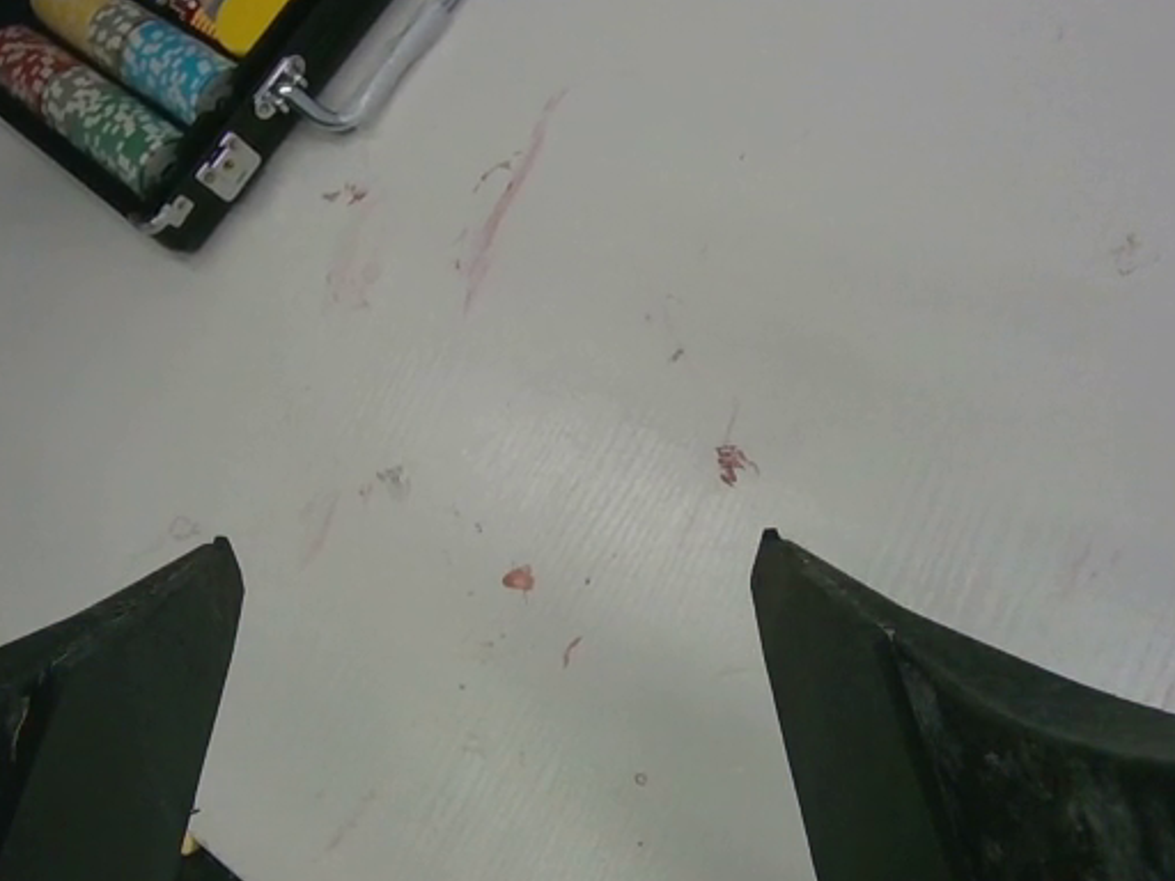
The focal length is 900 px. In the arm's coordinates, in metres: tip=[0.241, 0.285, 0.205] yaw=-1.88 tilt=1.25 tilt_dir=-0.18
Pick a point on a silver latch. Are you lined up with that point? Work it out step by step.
Silver latch: pixel (232, 161)
Where the gripper would land if lowered vertically: (707, 679)
Offset right in the image ≈ -0.204 m
Offset up in the image ≈ 0.250 m
Image right, in the arm's axes = (cos(yaw), sin(yaw)) = (cos(-1.88), sin(-1.88)) = (-0.304, -0.953)
Image up, in the arm's axes = (-sin(yaw), cos(yaw)) = (0.953, -0.304)
Move = offset right · image right + offset up · image up = -0.204 · (-0.304, -0.953) + 0.250 · (0.953, -0.304) = (0.300, 0.118) m
Goal = tip + move = (0.241, 0.285) + (0.300, 0.118) = (0.541, 0.403) m
Distance to move = √(0.300² + 0.118²) = 0.322 m
Lined up (within 0.02 m)? 0.322 ≥ 0.02, so no
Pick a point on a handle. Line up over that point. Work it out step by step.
Handle: pixel (283, 92)
Where the gripper would land if lowered vertically: (707, 679)
Offset right in the image ≈ -0.175 m
Offset up in the image ≈ 0.279 m
Image right, in the arm's axes = (cos(yaw), sin(yaw)) = (cos(-1.88), sin(-1.88)) = (-0.304, -0.953)
Image up, in the arm's axes = (-sin(yaw), cos(yaw)) = (0.953, -0.304)
Move = offset right · image right + offset up · image up = -0.175 · (-0.304, -0.953) + 0.279 · (0.953, -0.304) = (0.319, 0.082) m
Goal = tip + move = (0.241, 0.285) + (0.319, 0.082) = (0.560, 0.367) m
Distance to move = √(0.319² + 0.082²) = 0.329 m
Lined up before moving (within 0.02 m)? 0.329 ≥ 0.02, so no
